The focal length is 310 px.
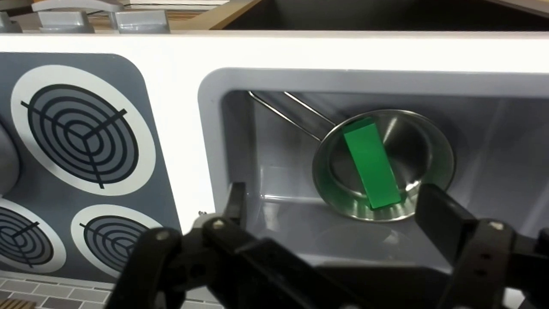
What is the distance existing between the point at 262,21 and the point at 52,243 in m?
0.403

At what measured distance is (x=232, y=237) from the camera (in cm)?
10.8

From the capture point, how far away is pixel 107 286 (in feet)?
1.202

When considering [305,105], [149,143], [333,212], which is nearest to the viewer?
[149,143]

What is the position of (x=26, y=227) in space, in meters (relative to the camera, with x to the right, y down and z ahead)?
(-0.259, 0.075, 0.330)

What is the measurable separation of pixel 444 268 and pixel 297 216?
14.1 centimetres

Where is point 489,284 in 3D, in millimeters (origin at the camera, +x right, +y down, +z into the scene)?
(54, 32, 79)

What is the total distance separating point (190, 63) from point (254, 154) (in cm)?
13.1

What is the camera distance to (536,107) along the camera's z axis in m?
0.222

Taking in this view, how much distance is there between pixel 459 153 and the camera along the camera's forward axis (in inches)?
11.27

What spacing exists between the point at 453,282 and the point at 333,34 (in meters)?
0.157

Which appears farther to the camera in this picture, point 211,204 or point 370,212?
point 370,212

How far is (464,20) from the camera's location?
401mm

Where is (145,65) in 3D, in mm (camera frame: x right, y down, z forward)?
(-86, -60, 211)

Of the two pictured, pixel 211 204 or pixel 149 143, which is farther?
pixel 211 204

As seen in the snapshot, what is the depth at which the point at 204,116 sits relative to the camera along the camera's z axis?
224 mm

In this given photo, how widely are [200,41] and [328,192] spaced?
18.5 centimetres

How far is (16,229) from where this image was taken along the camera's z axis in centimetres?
33.4

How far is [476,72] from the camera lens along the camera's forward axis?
181 millimetres

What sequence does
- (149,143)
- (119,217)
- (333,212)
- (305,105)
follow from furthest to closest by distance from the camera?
(333,212), (119,217), (305,105), (149,143)

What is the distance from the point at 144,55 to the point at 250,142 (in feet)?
0.420

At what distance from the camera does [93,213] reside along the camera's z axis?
0.988 ft

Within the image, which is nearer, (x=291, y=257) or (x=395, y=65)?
(x=291, y=257)
